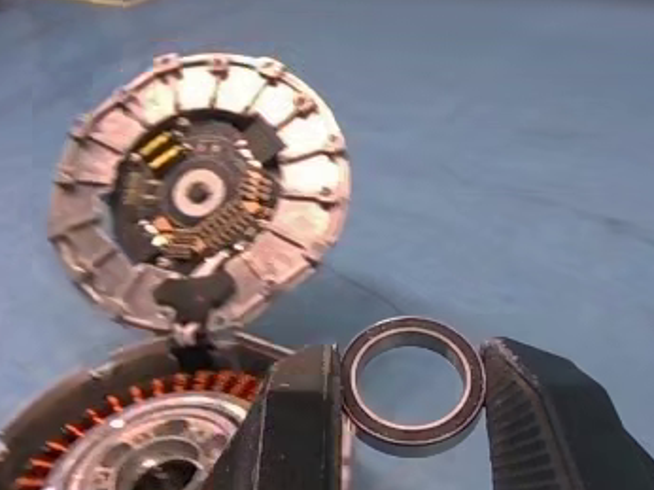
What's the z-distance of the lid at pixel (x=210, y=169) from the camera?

23.3cm.

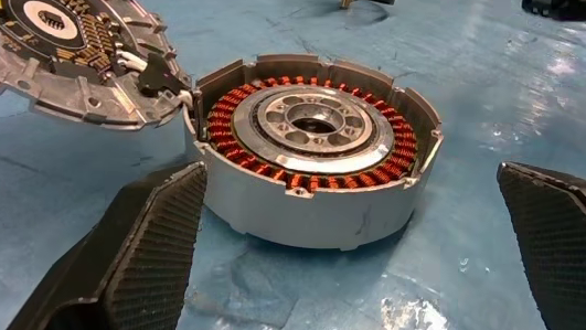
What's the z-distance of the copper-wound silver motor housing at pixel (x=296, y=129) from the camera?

15.7cm.

